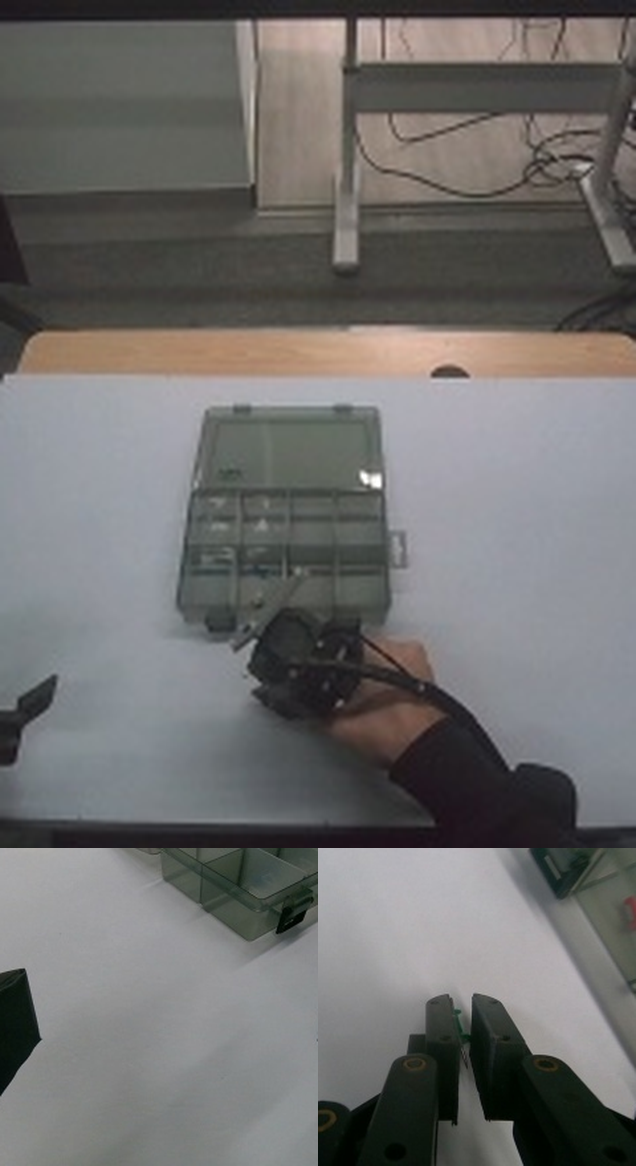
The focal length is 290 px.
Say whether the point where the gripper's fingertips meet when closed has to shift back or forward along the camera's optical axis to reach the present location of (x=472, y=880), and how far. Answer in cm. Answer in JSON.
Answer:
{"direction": "forward", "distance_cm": 1.9}

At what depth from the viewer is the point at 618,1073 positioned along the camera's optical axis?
0.122 m

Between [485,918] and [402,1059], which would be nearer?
[402,1059]

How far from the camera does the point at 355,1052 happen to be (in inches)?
4.43

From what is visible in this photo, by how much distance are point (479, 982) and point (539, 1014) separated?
28 mm

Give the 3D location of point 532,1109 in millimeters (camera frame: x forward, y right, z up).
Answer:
(67, 12, -23)

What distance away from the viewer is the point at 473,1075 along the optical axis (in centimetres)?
9.7

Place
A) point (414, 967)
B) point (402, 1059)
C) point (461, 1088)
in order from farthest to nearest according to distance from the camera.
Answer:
point (414, 967), point (461, 1088), point (402, 1059)

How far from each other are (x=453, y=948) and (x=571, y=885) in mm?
53

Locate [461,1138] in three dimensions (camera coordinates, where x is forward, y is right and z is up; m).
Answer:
(0.111, -0.006, -0.051)

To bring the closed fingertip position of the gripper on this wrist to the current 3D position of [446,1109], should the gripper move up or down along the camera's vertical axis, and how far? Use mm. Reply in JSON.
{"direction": "down", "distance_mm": 21}

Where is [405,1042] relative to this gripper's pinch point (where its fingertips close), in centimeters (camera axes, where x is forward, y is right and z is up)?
(0.3, -2.1, -0.8)

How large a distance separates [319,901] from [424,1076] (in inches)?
4.13

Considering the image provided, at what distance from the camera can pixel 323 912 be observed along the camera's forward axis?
122 millimetres

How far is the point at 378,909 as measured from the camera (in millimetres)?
125

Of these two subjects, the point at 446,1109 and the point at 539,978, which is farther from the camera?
the point at 539,978

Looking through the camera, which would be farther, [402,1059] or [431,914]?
[431,914]

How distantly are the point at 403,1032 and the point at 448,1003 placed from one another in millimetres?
32

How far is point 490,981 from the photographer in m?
0.124

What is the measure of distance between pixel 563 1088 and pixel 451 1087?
0.028 meters

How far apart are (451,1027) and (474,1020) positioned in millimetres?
14

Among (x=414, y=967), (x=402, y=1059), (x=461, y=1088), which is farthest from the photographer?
(x=414, y=967)

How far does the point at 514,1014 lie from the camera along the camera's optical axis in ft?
0.401

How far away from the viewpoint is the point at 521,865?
13.5cm

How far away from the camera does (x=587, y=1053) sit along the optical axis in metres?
0.122

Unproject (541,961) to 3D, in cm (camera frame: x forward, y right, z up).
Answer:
(12.8, 2.7, 1.9)

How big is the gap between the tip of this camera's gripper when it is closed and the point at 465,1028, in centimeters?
1.3
